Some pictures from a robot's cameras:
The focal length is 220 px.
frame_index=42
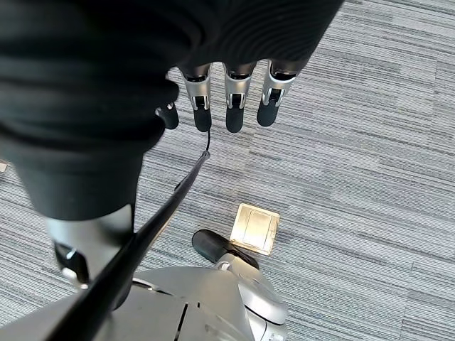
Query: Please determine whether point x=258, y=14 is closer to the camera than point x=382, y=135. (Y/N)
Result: Y
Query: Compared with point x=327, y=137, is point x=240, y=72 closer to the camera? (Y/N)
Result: Y
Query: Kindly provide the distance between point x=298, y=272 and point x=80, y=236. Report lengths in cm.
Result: 58.4 cm
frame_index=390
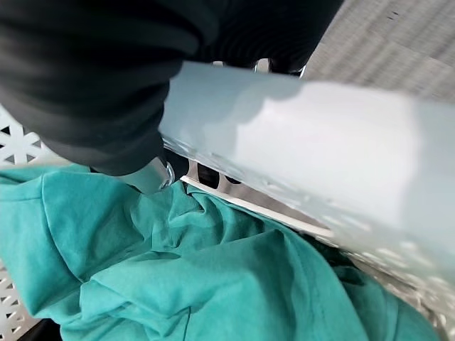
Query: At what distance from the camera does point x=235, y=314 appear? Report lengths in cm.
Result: 10.9 cm
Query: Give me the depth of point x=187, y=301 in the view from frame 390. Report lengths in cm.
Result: 11.9 cm
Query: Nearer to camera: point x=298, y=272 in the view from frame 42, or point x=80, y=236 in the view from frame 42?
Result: Point x=80, y=236 in the view from frame 42
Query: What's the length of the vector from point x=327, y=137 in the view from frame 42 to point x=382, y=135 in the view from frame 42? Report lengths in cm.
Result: 13.6 cm
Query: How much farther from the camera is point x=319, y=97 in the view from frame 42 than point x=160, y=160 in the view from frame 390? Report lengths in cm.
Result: 52.4 cm
